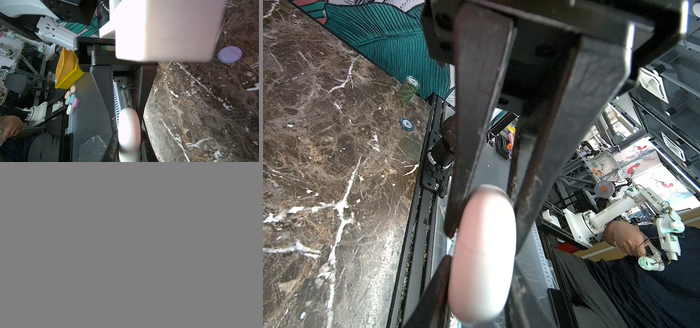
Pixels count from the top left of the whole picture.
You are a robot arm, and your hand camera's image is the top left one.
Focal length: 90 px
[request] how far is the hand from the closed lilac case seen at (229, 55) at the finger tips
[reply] 36.8 cm.
